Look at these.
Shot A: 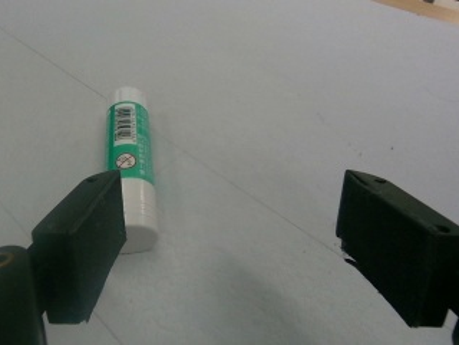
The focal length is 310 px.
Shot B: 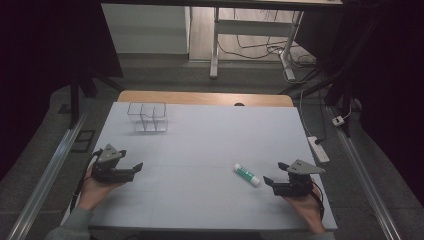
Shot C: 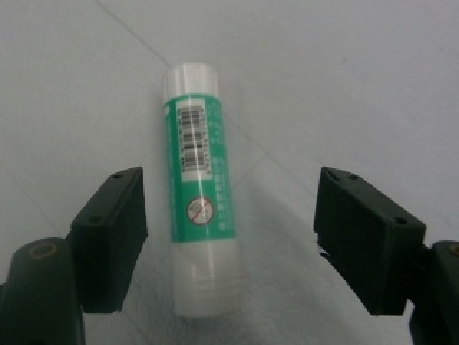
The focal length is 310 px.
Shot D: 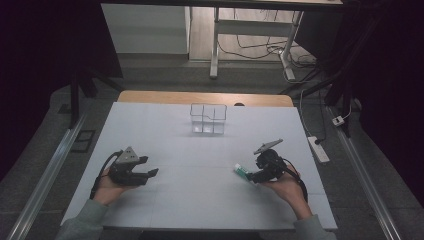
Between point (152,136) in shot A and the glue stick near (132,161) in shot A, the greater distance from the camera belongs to point (152,136) in shot A.
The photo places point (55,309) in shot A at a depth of 2.6 inches.
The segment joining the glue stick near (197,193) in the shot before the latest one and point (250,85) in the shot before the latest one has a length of 2.5 inches.
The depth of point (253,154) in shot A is 7.4 inches.
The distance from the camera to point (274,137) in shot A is 7.8 inches.
